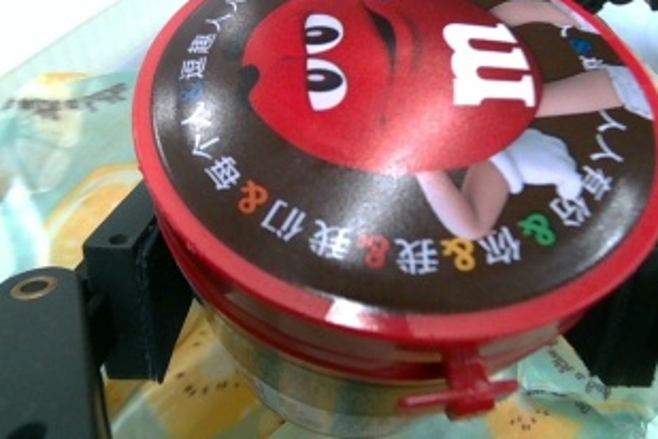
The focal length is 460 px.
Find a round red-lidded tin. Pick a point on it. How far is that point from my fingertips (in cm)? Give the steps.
Where the fingertips would meet: pixel (350, 214), depth ≈ 11.4 cm
Round red-lidded tin: pixel (405, 152), depth ≈ 6.0 cm
Ahead = object depth - fingertip depth = 6.0 - 11.4 = -5.4 cm
Right of the fingertips ≈ 0.3 cm
Down from the fingertips ≈ -1.2 cm
Total distance = √(ahead² + right² + down²) = √((-5.4)² + 0.3² + (-1.2)²) = 5.5 cm
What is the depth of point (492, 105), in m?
0.07
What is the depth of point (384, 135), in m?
0.06
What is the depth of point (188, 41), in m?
0.07
